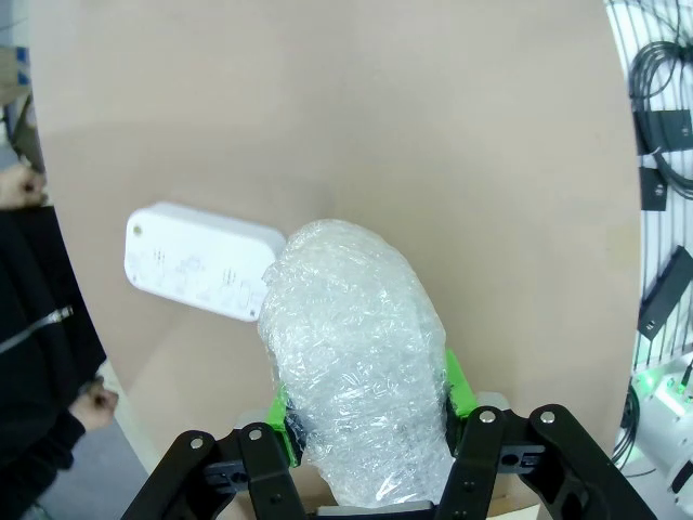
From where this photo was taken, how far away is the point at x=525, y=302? 13.5 inches
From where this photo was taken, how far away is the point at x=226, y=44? 11.5 inches
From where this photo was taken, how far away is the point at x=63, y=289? 17.9 inches
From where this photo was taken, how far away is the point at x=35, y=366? 14.9 inches
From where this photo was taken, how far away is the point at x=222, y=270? 11.9 inches
